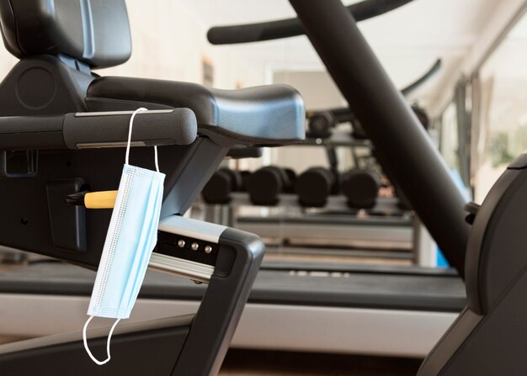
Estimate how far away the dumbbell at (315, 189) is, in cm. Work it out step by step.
Opposite edges: (315, 166), (315, 207)
Real size ≈ 22.1 cm
Size in pixels = 207 − 166 = 41 px
Focal length ≈ 570 px
Depth = focal length × real size / size in pixels = 570 × 22.1 / 41 = 307.2 cm
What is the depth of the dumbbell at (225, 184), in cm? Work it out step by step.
Opposite edges: (201, 191), (243, 191)
Real size ≈ 23.3 cm
Size in pixels = 243 − 201 = 42 px
Depth = focal length × real size / size in pixels = 570 × 23.3 / 42 = 316.2 cm
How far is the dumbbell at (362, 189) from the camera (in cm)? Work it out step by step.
Opposite edges: (359, 169), (359, 209)
Real size ≈ 21.1 cm
Size in pixels = 209 − 169 = 40 px
Depth = focal length × real size / size in pixels = 570 × 21.1 / 40 = 300.7 cm
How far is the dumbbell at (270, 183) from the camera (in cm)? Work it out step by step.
Opposite edges: (245, 185), (294, 185)
Real size ≈ 25.9 cm
Size in pixels = 294 − 245 = 49 px
Depth = focal length × real size / size in pixels = 570 × 25.9 / 49 = 301.3 cm
